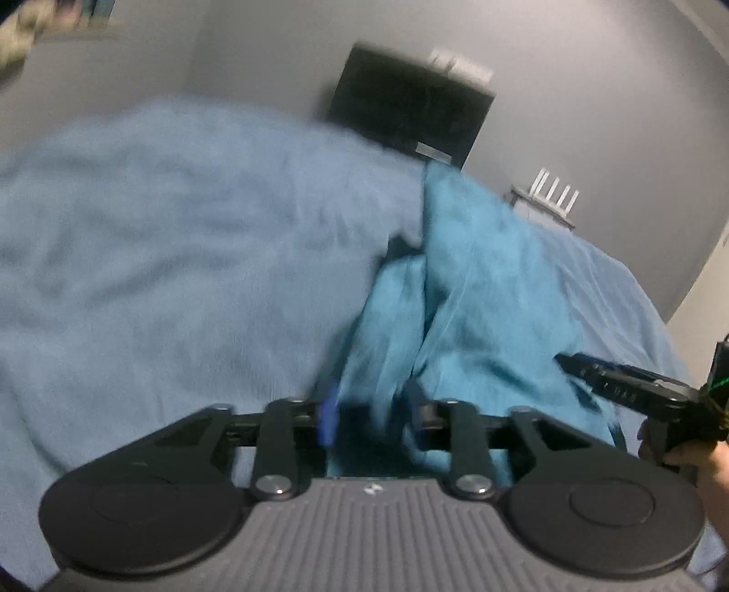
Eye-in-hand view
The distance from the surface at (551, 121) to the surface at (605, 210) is 0.67 m.
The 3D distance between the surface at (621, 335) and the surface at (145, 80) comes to 2.32 m.
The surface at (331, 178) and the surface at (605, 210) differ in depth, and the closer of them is the surface at (331, 178).
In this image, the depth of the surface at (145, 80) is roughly 1.25 m.
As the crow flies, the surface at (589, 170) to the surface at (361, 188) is 1.78 m.
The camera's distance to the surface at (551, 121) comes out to 1.55 m.
